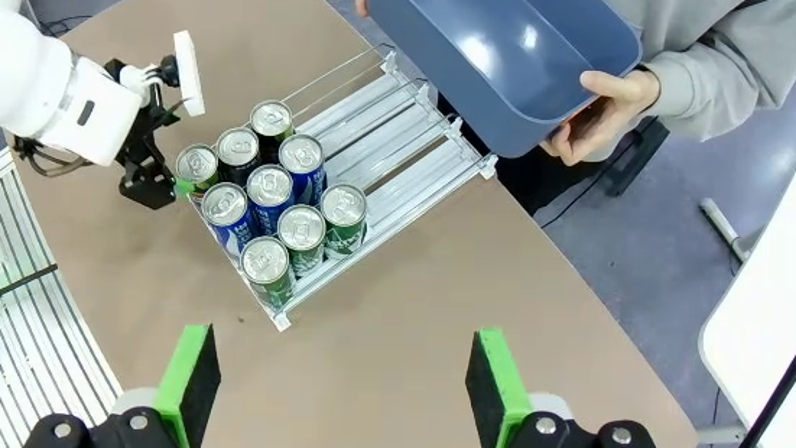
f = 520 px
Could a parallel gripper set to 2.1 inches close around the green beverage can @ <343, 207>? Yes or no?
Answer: yes
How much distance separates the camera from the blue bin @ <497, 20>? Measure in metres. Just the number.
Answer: 0.578
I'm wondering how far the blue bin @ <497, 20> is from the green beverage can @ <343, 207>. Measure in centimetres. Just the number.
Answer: 29.0
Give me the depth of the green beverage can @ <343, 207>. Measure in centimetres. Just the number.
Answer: 56.6
